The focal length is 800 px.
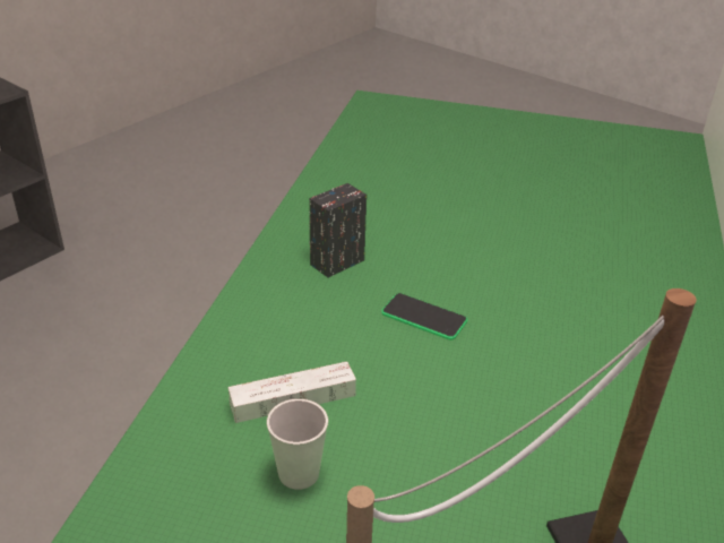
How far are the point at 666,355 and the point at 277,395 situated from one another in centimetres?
61.5

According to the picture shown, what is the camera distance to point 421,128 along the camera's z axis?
83.73 inches

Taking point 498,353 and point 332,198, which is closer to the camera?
point 498,353

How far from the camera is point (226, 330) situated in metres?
1.44

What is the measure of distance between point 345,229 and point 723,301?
73.7 centimetres

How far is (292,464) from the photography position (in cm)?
111.3

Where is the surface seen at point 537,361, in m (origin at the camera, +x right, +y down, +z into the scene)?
(0.304, 0.156, 1.393)

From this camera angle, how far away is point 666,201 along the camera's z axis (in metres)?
1.85

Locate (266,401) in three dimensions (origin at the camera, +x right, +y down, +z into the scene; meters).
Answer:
(-0.150, 0.202, 1.249)

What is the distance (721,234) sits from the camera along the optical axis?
5.709ft

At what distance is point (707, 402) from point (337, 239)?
0.70 m

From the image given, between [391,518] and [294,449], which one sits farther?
[294,449]

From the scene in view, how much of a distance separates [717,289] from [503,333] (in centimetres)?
46.4

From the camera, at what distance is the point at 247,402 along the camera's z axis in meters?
1.24

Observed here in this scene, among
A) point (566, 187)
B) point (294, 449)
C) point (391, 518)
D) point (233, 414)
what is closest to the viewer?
point (391, 518)

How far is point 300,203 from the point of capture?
5.908 ft

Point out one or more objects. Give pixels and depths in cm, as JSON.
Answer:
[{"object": "phone", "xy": [424, 316], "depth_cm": 147.2}, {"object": "box", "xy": [289, 387], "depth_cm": 126.8}, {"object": "cup", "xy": [298, 428], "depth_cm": 117.0}]

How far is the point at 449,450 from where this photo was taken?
1222 mm
